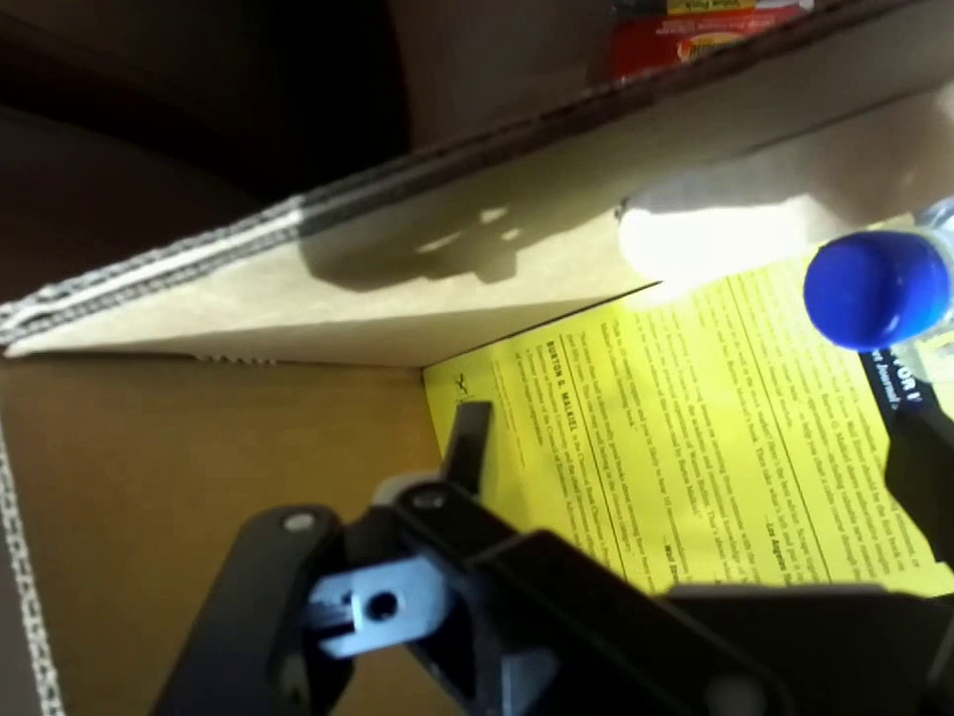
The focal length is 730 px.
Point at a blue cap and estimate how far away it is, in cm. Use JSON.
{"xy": [875, 284], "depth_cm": 16.9}
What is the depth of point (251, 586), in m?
0.095
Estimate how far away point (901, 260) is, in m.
0.169
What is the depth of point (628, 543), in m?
0.286
